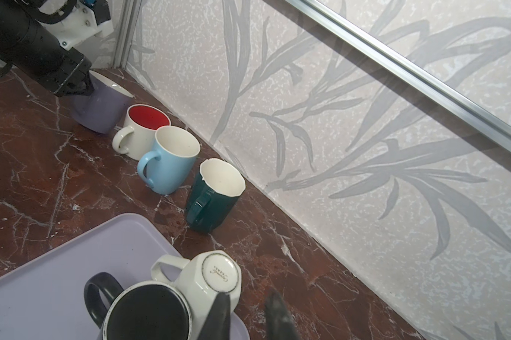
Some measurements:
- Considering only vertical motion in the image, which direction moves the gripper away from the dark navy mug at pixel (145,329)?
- Up
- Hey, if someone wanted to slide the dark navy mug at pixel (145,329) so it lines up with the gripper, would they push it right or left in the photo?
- Right
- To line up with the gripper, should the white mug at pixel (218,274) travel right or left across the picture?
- Right
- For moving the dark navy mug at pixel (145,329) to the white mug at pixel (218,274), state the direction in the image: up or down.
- Up
